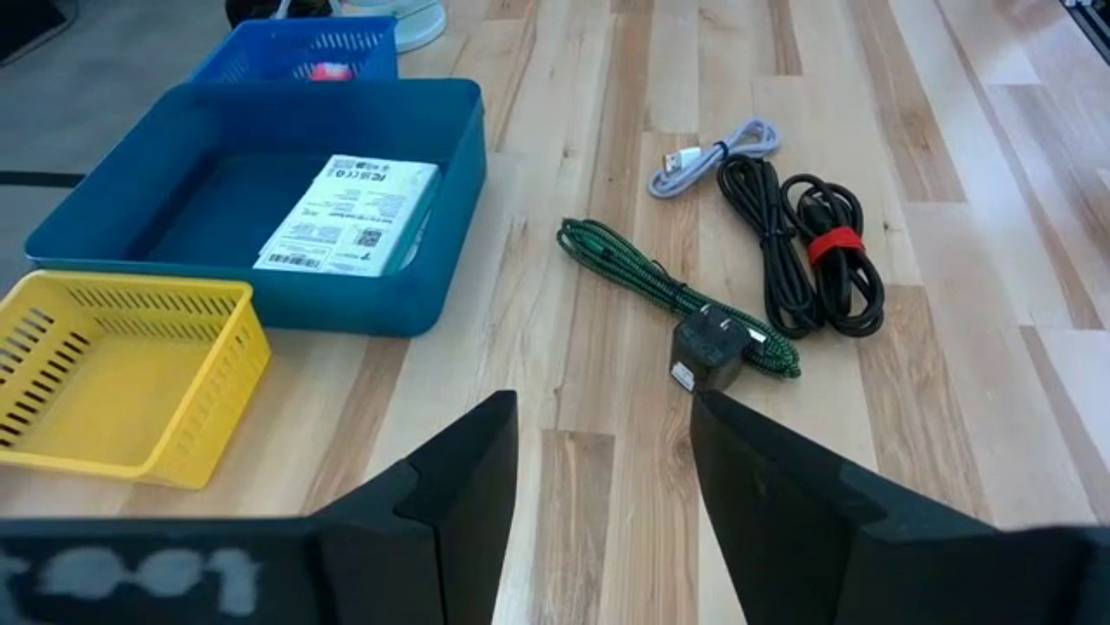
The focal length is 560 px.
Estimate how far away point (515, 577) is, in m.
0.265
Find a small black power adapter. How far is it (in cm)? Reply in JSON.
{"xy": [715, 339], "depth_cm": 28.6}
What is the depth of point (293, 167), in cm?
45.9
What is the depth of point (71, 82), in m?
2.262
